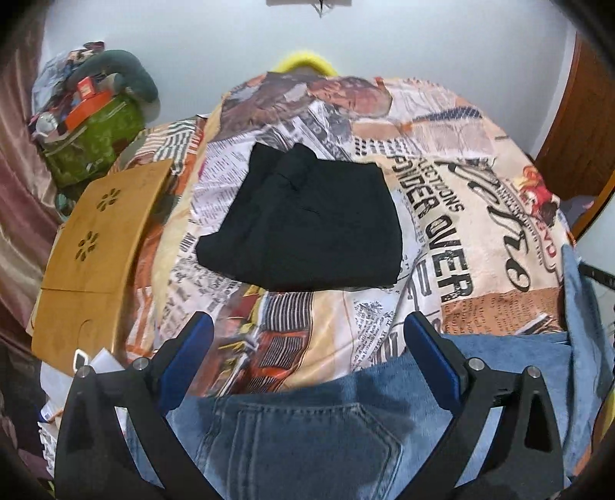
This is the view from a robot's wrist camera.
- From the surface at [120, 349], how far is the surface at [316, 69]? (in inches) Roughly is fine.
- about 54 inches
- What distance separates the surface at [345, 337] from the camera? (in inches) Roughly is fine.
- about 10 inches
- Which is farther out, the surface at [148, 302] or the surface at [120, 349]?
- the surface at [148, 302]
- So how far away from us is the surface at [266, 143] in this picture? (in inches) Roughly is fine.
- about 16 inches
